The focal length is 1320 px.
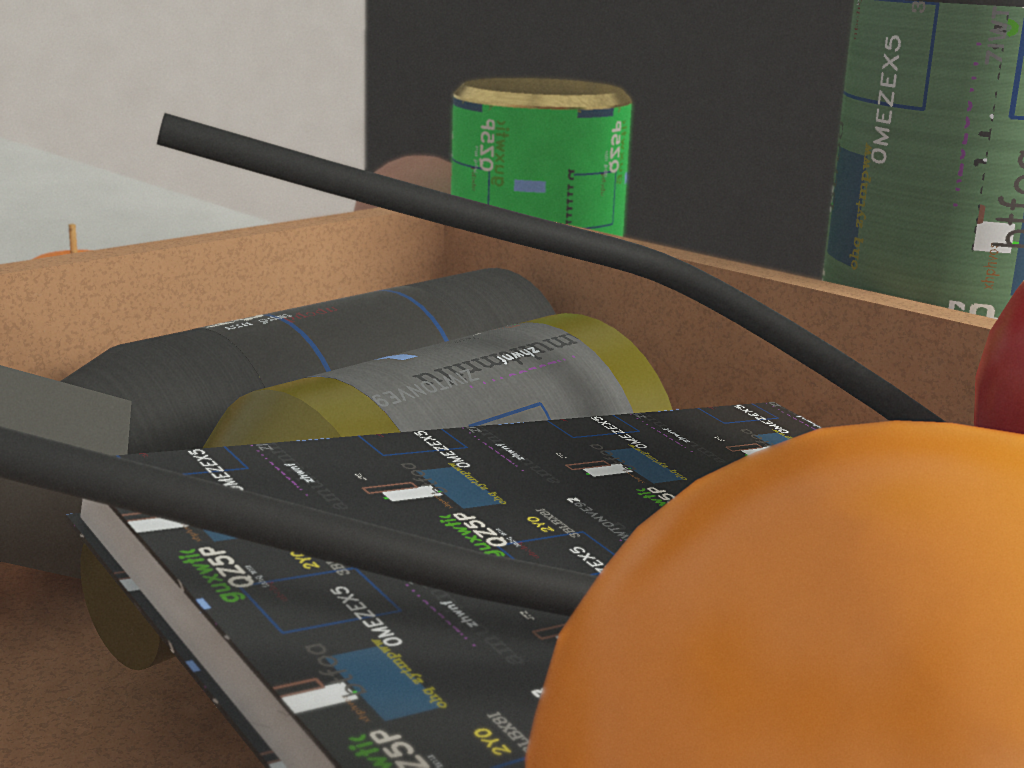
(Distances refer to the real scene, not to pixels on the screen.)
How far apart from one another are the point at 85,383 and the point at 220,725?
9.7 cm

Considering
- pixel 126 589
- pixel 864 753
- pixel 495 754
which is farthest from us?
pixel 126 589

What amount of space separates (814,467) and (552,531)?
0.428ft

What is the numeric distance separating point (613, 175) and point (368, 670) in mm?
374

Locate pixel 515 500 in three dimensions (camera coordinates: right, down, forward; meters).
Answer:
(0.001, 0.022, 0.254)

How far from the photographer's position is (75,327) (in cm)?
38.0

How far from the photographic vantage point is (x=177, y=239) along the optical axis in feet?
1.338

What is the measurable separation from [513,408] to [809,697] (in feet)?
0.689

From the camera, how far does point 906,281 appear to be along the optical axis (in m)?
0.370

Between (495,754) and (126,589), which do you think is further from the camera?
(126,589)

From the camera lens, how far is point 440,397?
29.9 centimetres

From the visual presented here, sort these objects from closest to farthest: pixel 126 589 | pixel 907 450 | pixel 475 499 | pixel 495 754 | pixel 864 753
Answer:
pixel 864 753 → pixel 907 450 → pixel 495 754 → pixel 126 589 → pixel 475 499

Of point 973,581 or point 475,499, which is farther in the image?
point 475,499

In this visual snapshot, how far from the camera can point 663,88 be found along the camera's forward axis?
2679mm

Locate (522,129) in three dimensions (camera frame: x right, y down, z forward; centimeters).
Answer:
(0.4, -10.0, 51.5)

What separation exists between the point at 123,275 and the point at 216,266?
0.106 feet

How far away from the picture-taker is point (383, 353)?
375mm

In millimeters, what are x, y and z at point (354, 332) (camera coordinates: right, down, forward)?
(-45, -15, 375)

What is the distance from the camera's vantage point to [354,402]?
0.287m

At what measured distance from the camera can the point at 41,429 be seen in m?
0.266

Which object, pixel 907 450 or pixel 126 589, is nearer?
pixel 907 450

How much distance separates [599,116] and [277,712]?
0.376 m

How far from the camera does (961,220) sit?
1.173ft
